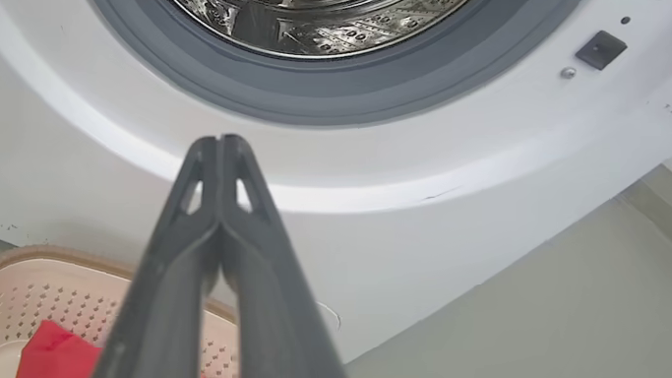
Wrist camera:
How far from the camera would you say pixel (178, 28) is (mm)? 357 millimetres
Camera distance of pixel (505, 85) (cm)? 37.1 centimetres
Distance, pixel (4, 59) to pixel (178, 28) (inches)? 5.3 inches
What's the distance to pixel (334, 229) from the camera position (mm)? 456 millimetres
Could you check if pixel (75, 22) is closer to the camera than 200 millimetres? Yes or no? No
